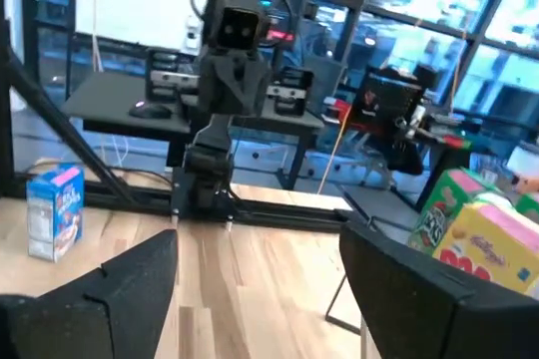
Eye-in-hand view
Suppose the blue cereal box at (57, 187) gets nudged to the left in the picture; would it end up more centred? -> no
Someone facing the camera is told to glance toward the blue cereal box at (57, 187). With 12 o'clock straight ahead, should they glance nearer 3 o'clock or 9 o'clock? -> 3 o'clock
